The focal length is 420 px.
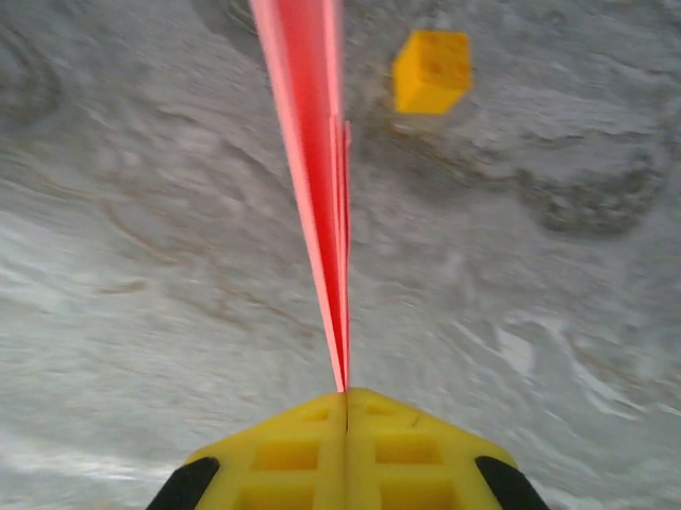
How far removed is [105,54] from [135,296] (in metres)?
0.138

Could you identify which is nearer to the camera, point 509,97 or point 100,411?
point 100,411

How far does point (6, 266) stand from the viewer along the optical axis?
21.5 centimetres

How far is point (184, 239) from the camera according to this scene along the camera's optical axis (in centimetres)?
23.3

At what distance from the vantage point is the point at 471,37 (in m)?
0.278

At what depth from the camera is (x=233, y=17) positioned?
24.8 centimetres

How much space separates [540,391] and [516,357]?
28 mm

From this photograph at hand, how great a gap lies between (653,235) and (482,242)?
0.441 feet

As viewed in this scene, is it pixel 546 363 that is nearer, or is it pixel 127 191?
pixel 127 191

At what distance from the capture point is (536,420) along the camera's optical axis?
10.43 inches

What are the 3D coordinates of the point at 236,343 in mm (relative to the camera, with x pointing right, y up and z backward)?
(-59, -50, -234)

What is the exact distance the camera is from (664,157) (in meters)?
0.300

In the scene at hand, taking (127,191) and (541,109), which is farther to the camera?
(541,109)

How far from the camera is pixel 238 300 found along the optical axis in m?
0.236

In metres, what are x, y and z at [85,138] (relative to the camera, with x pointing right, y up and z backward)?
(-0.141, 0.065, -0.227)

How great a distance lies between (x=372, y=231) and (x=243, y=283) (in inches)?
3.27

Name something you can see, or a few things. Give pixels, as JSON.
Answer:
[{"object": "salmon-pink paper plane", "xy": [312, 159]}]

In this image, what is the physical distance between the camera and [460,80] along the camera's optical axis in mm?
228
